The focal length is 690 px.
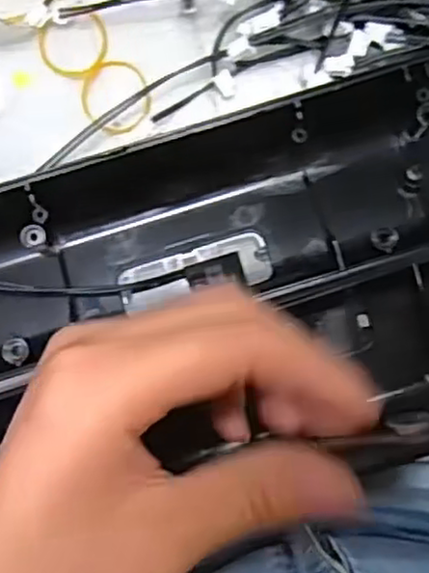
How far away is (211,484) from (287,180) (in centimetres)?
14.6

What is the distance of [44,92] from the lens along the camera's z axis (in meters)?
0.291

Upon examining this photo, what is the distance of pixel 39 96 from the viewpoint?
29.1 centimetres

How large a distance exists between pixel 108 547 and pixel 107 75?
0.197 meters

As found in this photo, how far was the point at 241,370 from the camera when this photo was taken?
6.71 inches

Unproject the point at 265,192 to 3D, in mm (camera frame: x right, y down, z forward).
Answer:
(21, -38, 280)

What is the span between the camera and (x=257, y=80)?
11.24 inches

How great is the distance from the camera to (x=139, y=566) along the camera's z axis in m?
0.167

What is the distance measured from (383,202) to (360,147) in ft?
0.086

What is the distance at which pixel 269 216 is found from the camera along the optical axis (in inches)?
10.99

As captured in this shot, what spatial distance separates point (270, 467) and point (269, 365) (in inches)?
1.02

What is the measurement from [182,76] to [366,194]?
9.0 cm

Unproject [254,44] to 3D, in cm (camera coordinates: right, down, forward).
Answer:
(1.6, -9.5, 27.4)

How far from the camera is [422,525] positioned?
18.66 inches

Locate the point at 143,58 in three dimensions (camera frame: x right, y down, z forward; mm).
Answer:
(-30, -95, 290)

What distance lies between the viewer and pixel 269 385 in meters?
0.173

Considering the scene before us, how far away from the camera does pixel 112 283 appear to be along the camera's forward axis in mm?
279
